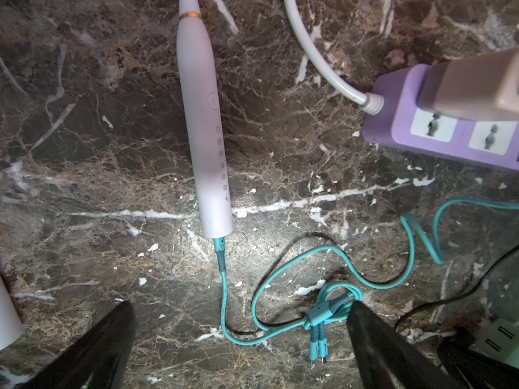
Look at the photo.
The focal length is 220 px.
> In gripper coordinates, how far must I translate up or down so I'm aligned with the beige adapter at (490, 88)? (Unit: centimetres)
8.1 centimetres up
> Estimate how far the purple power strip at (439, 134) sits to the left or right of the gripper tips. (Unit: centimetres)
14.1 centimetres right
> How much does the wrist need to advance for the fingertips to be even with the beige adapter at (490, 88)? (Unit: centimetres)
about 5.4 centimetres
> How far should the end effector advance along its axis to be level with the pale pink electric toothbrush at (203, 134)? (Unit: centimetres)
about 8.3 centimetres
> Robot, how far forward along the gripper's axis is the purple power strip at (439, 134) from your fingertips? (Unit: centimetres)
about 9.1 centimetres
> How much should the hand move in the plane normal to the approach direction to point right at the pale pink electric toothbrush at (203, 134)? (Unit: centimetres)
2.4 centimetres left, then 5.3 centimetres up
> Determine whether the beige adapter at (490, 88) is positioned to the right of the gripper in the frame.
yes
